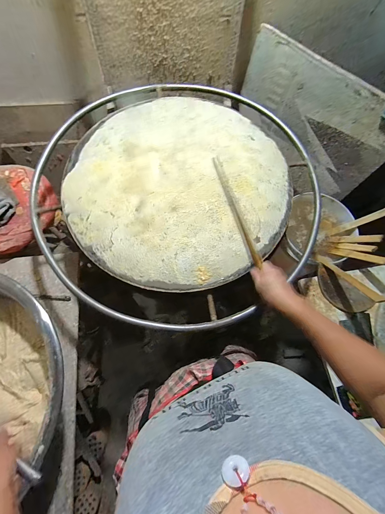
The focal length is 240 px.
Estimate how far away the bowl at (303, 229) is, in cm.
87.4
